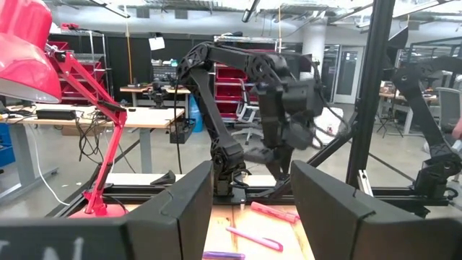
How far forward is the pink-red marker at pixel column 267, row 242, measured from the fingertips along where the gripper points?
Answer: 28.9cm forward.
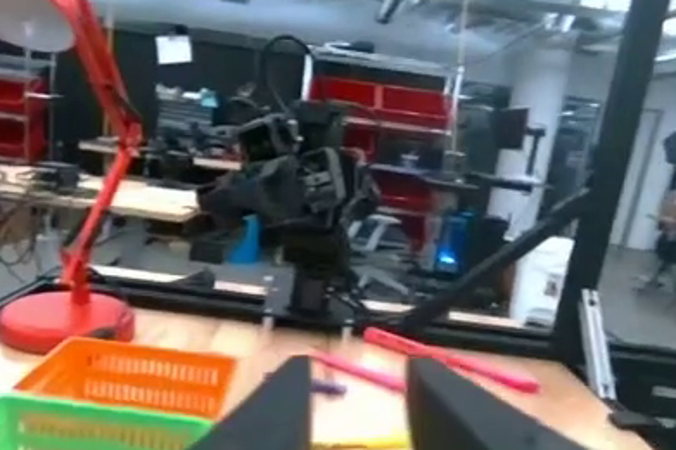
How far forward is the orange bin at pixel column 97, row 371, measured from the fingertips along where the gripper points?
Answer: 34.7cm forward.
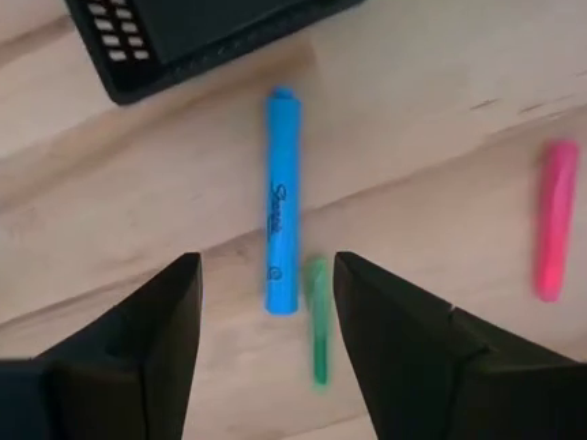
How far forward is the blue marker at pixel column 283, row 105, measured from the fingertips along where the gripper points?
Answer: 12.4cm forward.
